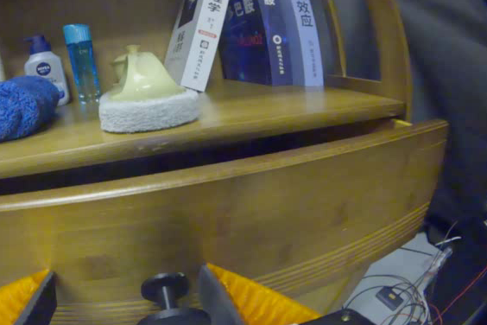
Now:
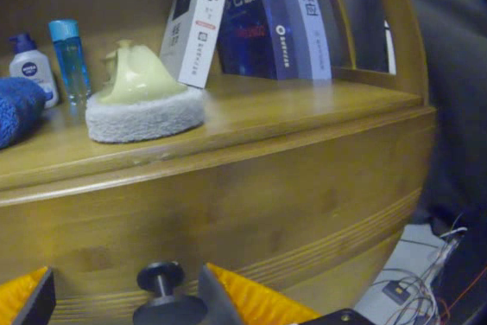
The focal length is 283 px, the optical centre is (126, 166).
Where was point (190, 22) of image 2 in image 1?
[193, 31]
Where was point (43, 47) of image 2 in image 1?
[57, 49]
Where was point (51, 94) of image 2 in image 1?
[63, 93]
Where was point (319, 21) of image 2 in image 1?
[314, 31]
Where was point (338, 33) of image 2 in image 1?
[330, 42]
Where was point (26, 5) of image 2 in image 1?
[41, 9]
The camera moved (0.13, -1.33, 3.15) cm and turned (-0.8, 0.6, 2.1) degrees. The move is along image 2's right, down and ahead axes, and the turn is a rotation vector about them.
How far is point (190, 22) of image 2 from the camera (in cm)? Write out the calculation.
Same point in image 1: (193, 31)
Lens distortion: too large to triangulate
Depth by eye ~ 28.9 cm
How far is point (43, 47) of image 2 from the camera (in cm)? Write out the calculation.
Same point in image 1: (57, 49)
Lens distortion: too large to triangulate
Depth by eye ~ 43.7 cm
